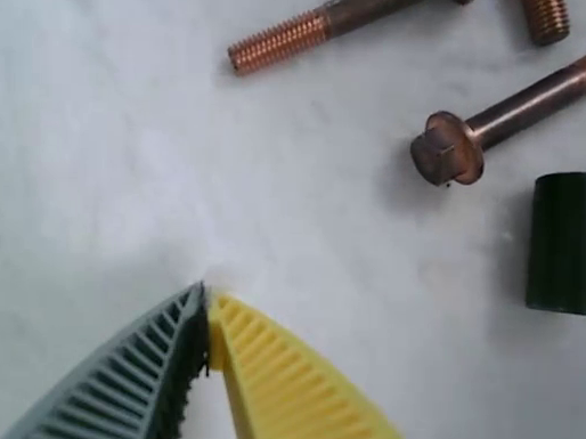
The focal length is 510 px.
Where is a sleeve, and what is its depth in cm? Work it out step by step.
Pixel: (566, 242)
Endpoints: (566, 172), (566, 313)
Span in pixels = 313 - 172 = 141 px
Real span ~ 3.3 cm
Depth = focal length * real span / span in pixels = 510 * 3.3 / 141 = 11.9 cm
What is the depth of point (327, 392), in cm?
9.4
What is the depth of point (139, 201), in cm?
13.9
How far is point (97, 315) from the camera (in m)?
0.137
